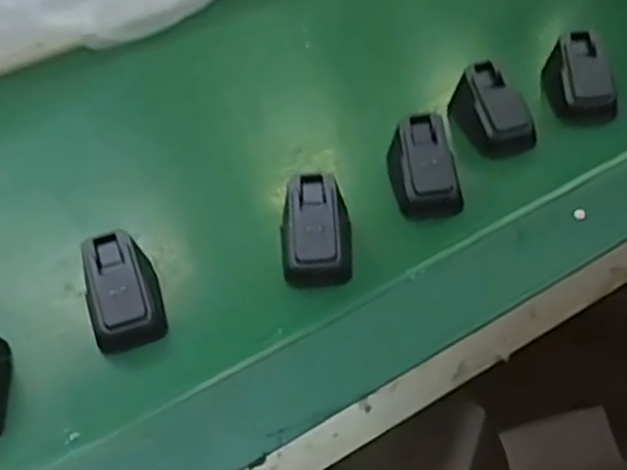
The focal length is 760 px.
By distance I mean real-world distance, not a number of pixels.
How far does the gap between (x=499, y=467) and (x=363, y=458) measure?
21.5 cm

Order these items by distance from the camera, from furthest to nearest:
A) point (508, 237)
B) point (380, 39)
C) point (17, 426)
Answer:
1. point (380, 39)
2. point (508, 237)
3. point (17, 426)

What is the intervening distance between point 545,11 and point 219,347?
83.1 centimetres

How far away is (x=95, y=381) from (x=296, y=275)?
135 mm

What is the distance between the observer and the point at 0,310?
1.565 ft

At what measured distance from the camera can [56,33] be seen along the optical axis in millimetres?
655

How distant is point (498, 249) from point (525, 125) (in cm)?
11.4

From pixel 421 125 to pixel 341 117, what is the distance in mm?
697

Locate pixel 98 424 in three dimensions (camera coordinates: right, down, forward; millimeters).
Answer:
(-119, 105, 415)

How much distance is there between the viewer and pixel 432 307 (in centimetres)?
45.3

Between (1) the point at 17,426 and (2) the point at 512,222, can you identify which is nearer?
(1) the point at 17,426

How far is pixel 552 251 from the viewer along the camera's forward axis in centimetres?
47.2

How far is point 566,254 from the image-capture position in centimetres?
47.3

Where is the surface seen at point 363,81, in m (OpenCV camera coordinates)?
(0.078, -0.240, 1.191)

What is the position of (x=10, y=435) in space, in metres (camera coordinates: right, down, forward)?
(-0.167, 0.111, 0.413)

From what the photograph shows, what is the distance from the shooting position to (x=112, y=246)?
0.454 meters

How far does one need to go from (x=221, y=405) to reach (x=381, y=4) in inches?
33.20

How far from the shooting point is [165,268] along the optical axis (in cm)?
49.3

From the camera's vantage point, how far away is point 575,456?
1085mm

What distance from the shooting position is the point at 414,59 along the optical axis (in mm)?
1170

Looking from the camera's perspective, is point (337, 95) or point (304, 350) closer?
point (304, 350)

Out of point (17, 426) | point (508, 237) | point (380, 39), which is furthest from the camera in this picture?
point (380, 39)

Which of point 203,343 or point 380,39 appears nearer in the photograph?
point 203,343
